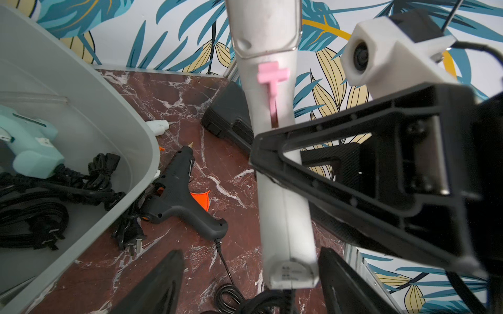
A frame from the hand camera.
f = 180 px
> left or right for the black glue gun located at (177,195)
left
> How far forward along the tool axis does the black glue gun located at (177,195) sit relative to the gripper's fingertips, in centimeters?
roughly 17.2 centimeters
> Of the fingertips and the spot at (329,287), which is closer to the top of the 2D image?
the fingertips
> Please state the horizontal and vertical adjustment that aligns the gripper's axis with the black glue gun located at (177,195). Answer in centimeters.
left by 12.3 centimeters, then down by 9.9 centimeters
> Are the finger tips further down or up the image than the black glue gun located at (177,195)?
down
